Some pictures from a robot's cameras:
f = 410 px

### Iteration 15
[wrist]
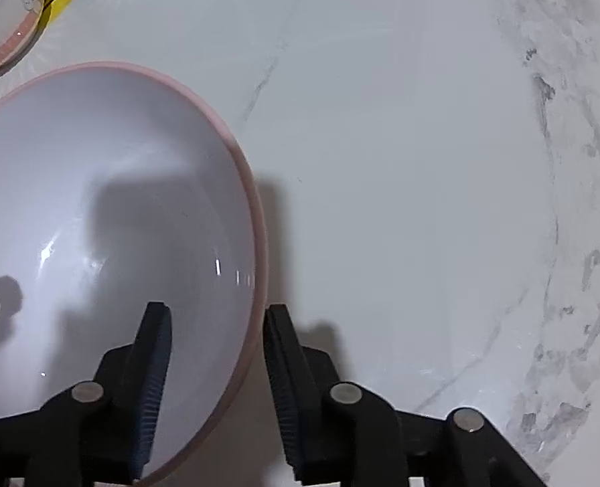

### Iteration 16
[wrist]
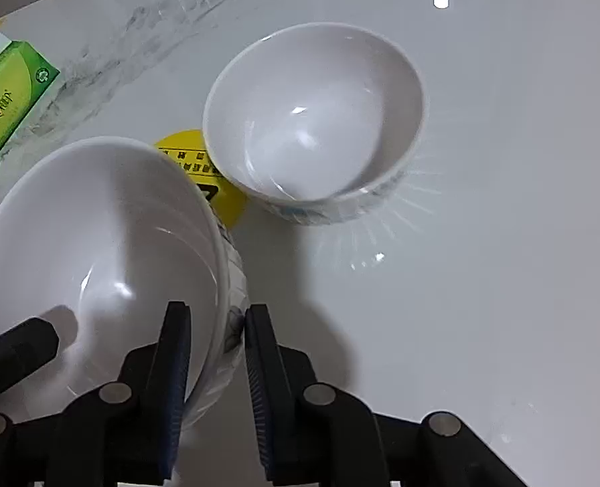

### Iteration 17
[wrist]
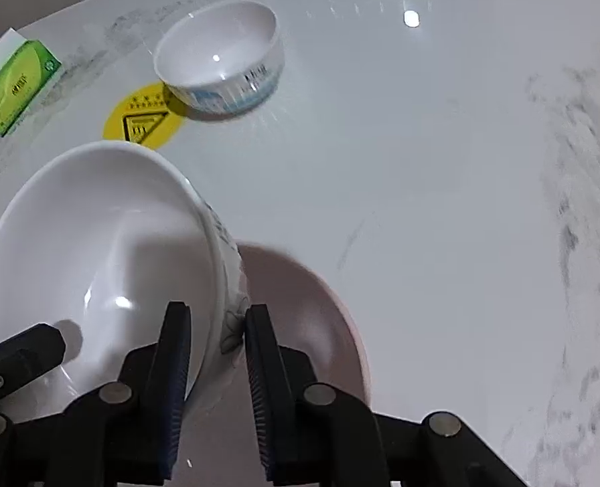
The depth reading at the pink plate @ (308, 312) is 19 cm.
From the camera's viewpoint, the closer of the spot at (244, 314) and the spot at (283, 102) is the spot at (244, 314).
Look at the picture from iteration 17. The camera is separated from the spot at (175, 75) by 33 cm.
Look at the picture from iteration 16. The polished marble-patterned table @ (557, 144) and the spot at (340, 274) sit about 17 cm from each other.
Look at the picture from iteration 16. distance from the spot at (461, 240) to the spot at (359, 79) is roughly 11 cm
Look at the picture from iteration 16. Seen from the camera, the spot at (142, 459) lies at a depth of 6 cm.
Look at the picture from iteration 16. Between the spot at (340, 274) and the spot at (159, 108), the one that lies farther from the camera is the spot at (159, 108).
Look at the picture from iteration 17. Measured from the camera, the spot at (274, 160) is 32 cm away.
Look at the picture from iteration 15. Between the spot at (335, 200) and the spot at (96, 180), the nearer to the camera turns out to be the spot at (96, 180).
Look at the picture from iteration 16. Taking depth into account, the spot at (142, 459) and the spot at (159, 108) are 29 cm apart.
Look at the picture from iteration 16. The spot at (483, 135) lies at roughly 24 cm from the camera.
